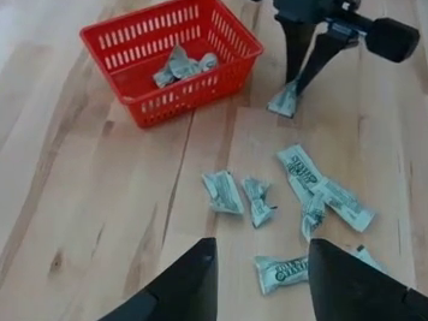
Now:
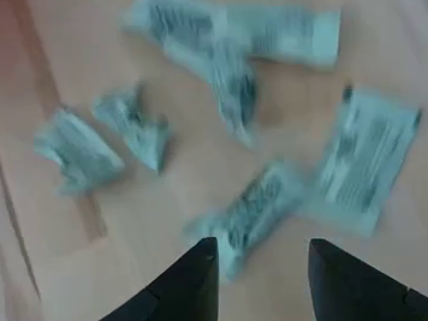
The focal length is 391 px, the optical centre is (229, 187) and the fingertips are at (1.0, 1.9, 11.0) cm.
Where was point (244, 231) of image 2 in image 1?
[285, 275]
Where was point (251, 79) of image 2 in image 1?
[323, 215]
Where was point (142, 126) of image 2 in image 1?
[264, 203]
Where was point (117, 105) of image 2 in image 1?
[257, 186]
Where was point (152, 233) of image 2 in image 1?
[237, 250]
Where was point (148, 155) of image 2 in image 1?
[258, 217]
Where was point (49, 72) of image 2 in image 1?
[228, 151]
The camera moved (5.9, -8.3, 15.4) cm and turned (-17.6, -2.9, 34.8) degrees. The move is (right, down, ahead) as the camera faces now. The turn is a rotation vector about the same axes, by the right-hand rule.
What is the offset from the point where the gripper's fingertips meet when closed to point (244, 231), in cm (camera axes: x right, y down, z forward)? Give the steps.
In image 1: (285, 275)
Lens distortion: small
With the camera's turn undone = (285, 275) rotated by (17.6, 2.9, -34.8) degrees = (309, 107)
Disparity in y = 107 - 231 = -124 px
Pixels from centre = 107 - 187 = -80 px
Depth = (focal length * move down - pixels from centre * move ahead) / disparity = (391 * (-8.3) - (-80) * 15.4) / (-124) = (-3245.3 - (-1232)) / (-124) = -2013.3 / (-124) = 16.2 cm
Right of the camera = (x - centre x) * depth / focal length = (244 - 229) * 16.2 / 391 = 0.6 cm
Down from the camera = (y - centre y) * depth / focal length = (231 - 187) * 16.2 / 391 = 1.8 cm
From the fingertips = (right, down, depth) - fingertips = (0.6, 1.8, 16.2) - (1.0, 1.9, 11.0) = (-0.4, -0.1, 5.2) cm
Is that point where the fingertips would close? no
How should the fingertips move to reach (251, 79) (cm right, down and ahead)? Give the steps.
In image 1: (323, 215)
Lens distortion: small
With the camera's turn undone = (323, 215) rotated by (17.6, 2.9, -34.8) degrees = (310, 31)
Disparity in x = 310 - 251 = 59 px
Pixels from centre = 310 - 229 = 81 px
Depth = (focal length * move right - pixels from centre * move ahead) / disparity = (391 * 5.9 - 81 * 15.4) / 59 = (2306.9 - 1247.4) / 59 = 1059.5 / 59 = 18.0 cm
Right of the camera = (x - centre x) * depth / focal length = (251 - 229) * 18.0 / 391 = 1.0 cm
Down from the camera = (y - centre y) * depth / focal length = (79 - 187) * 18.0 / 391 = -5.0 cm
From the fingertips = (right, down, depth) - fingertips = (1.0, -5.0, 18.0) - (1.0, 1.9, 11.0) = (0.0, -6.9, 7.0) cm
Is that point where the fingertips would close? no
